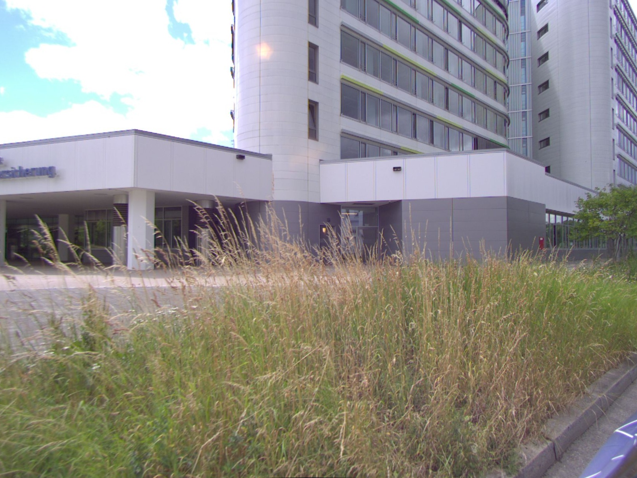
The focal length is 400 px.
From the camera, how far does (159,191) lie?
18.3 meters

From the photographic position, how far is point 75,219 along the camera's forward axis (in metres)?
31.1

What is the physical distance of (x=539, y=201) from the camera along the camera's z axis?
2302 centimetres

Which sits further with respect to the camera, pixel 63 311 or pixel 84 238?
pixel 84 238

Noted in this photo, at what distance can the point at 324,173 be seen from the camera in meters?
23.1

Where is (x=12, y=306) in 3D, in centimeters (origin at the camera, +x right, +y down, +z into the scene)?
(-572, 121, 730)

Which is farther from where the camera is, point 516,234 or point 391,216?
point 391,216

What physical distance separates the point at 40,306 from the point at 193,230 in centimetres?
1780

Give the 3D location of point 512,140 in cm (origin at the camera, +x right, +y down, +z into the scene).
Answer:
(2460, -1211, 5057)

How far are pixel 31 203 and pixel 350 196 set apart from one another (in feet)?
62.2

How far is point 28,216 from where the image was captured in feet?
110

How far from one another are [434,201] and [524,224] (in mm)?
4989

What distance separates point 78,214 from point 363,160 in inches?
942

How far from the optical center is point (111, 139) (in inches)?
676

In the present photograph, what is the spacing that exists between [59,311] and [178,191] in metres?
12.5

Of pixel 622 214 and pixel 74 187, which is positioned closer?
pixel 622 214

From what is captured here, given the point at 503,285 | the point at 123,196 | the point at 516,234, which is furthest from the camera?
the point at 516,234

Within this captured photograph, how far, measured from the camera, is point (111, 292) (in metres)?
8.98

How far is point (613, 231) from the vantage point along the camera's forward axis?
15.7m

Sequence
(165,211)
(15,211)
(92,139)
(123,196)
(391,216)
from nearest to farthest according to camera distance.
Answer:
(92,139) < (123,196) < (391,216) < (165,211) < (15,211)

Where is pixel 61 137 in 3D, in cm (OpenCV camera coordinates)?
(-1188, -449, 1796)

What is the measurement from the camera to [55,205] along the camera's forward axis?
24785 mm

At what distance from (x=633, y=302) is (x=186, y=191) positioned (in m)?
16.8
